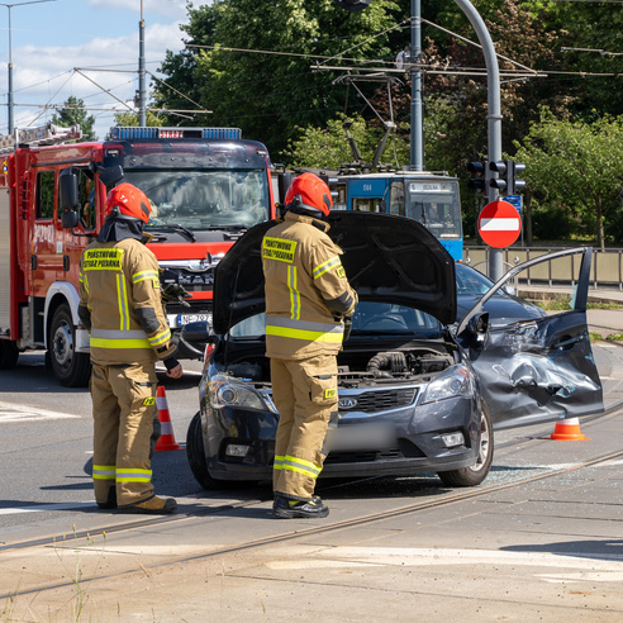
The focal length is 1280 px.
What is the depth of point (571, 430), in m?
11.11
